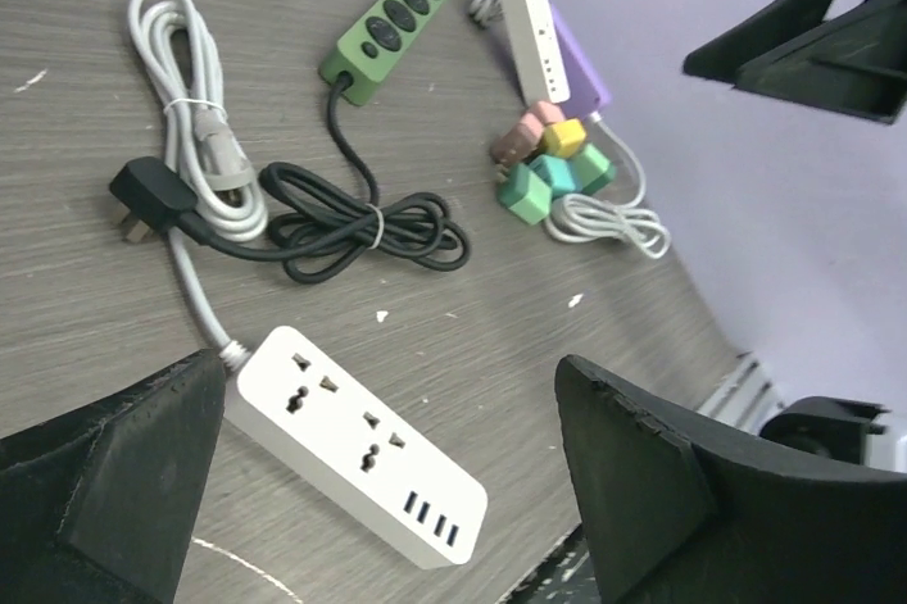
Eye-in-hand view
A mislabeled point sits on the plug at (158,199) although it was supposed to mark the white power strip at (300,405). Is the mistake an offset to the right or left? left
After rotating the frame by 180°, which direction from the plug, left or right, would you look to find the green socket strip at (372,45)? left
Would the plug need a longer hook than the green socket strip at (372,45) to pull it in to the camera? no
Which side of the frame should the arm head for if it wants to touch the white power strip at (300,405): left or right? left
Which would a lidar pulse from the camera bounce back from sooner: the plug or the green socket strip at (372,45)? the plug
